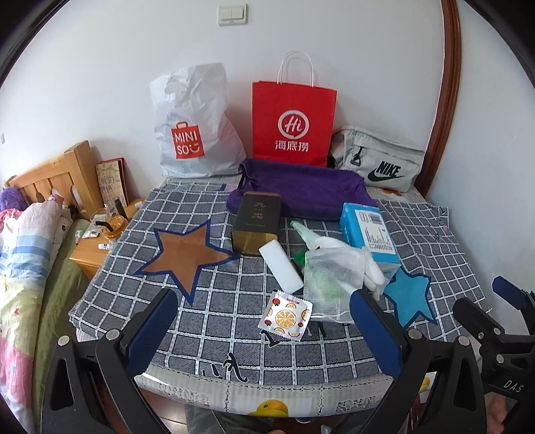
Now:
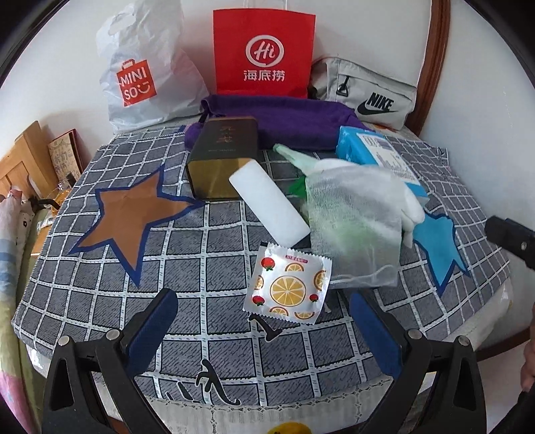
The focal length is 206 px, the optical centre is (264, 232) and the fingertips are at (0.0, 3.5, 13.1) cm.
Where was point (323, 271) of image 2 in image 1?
[307, 310]
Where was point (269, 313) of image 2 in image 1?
[273, 330]
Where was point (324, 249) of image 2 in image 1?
[310, 297]
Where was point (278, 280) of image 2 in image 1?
[280, 312]
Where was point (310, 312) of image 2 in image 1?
[297, 333]
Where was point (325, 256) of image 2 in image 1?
[309, 301]
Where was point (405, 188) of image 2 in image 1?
[370, 262]
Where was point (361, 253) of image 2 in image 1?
[332, 302]
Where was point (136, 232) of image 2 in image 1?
[191, 269]
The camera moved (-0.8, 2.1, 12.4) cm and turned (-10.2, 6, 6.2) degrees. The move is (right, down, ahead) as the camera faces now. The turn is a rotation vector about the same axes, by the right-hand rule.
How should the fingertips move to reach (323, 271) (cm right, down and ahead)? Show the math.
Match in image 1: (307, 310)
Lens distortion: too large to triangulate
Depth by eye: about 15.9 cm
Right of the camera: about 4.8 cm
Down from the camera: about 3.2 cm
Offset = (right, down, depth) - fingertips = (4.8, 3.2, 15.9) - (0.0, 3.5, 13.1) = (4.8, -0.3, 2.8) cm
Between the fingers? no
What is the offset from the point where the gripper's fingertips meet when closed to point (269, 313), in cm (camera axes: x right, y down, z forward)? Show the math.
Match in image 1: (273, 330)
Lens distortion: too large to triangulate
Depth by eye: about 16.6 cm
Right of the camera: about 0.4 cm
Down from the camera: about 6.9 cm
Offset = (right, down, depth) - fingertips = (0.4, 6.9, 16.6) - (0.0, 3.5, 13.1) = (0.4, 3.4, 3.5) cm
Between the fingers? no
